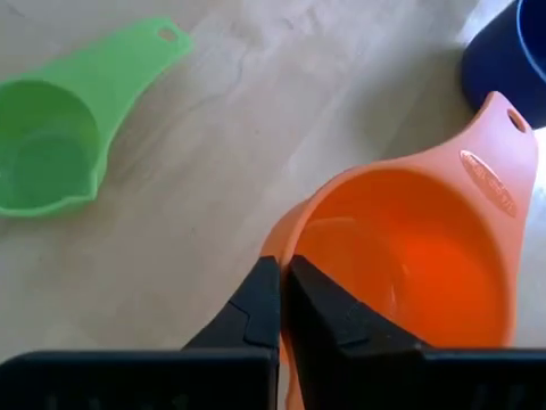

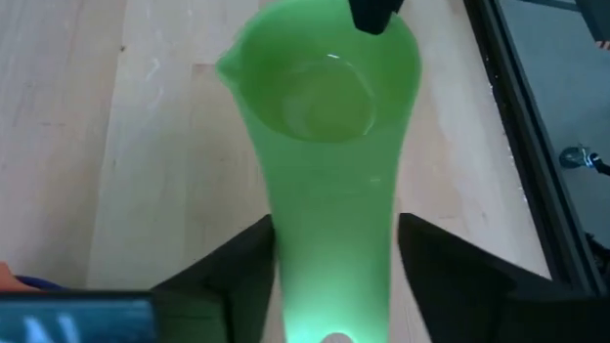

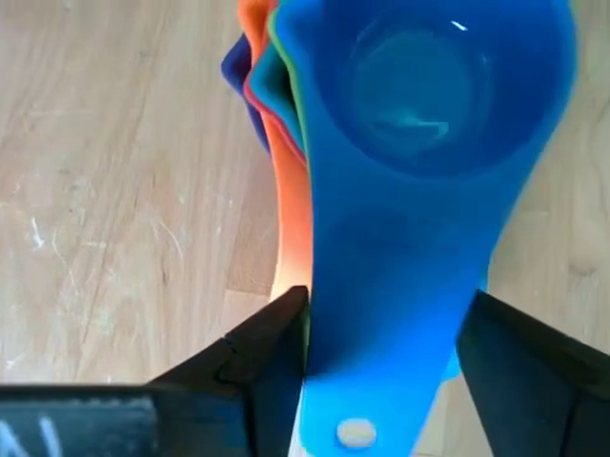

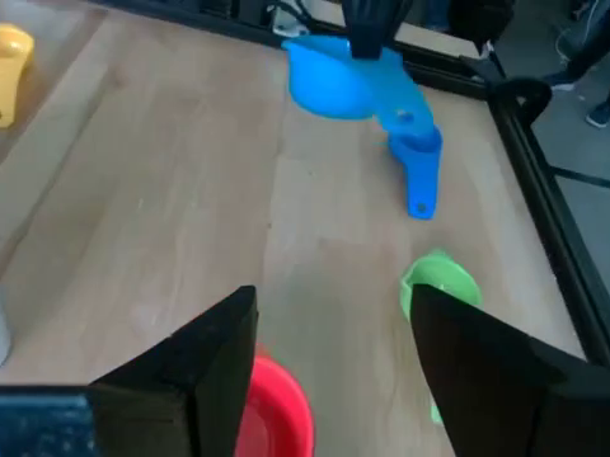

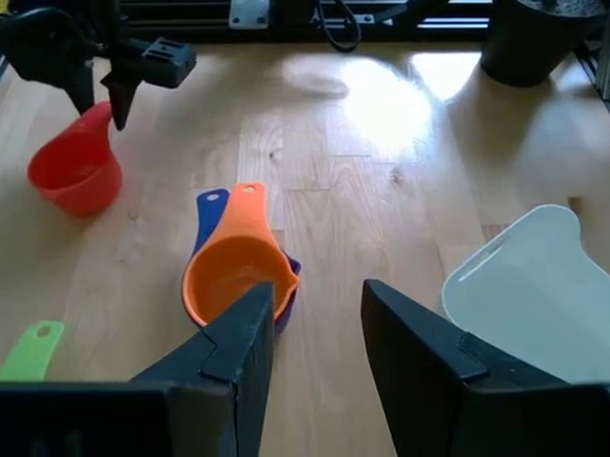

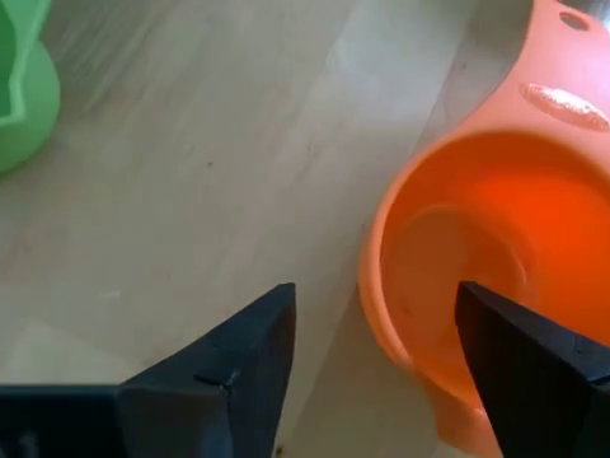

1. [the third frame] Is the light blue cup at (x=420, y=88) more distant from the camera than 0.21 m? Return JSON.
{"answer": false}
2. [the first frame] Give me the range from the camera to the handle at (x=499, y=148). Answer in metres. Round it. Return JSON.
{"answer_m": 0.14}
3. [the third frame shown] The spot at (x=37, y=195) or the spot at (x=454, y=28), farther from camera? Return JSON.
{"answer": "spot at (x=37, y=195)"}
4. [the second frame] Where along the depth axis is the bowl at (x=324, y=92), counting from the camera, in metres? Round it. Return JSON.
{"answer_m": 0.14}
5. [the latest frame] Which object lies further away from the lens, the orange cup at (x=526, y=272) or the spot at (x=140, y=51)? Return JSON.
{"answer": "spot at (x=140, y=51)"}
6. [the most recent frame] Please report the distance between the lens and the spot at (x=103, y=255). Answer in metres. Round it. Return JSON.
{"answer_m": 0.14}
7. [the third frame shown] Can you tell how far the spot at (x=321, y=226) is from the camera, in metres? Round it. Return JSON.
{"answer_m": 0.09}
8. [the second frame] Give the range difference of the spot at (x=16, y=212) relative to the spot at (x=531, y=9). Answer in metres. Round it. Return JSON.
{"answer_m": -1.60}
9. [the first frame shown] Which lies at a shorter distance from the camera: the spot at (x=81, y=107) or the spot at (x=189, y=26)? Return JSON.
{"answer": "spot at (x=81, y=107)"}
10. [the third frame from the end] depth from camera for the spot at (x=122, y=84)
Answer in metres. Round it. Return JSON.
{"answer_m": 0.44}
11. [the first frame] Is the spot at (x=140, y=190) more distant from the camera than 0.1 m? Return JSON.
{"answer": true}
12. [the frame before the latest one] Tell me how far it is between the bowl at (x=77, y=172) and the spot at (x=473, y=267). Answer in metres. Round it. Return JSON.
{"answer_m": 0.36}
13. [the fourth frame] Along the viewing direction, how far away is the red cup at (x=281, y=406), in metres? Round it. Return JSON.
{"answer_m": 0.23}
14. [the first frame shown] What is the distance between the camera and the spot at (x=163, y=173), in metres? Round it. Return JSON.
{"answer_m": 0.20}
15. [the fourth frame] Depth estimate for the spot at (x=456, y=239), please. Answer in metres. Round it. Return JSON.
{"answer_m": 0.42}
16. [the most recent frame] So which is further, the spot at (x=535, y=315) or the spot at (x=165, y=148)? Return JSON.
{"answer": "spot at (x=165, y=148)"}
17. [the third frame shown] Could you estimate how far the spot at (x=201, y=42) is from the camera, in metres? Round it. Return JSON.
{"answer_m": 0.17}
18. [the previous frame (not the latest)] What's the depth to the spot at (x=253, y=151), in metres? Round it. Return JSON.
{"answer_m": 0.43}
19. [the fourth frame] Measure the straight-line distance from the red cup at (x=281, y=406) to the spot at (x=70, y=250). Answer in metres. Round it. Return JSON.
{"answer_m": 0.20}
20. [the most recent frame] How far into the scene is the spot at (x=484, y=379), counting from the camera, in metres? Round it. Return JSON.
{"answer_m": 0.08}
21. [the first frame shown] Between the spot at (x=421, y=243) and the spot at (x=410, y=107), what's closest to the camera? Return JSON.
{"answer": "spot at (x=421, y=243)"}
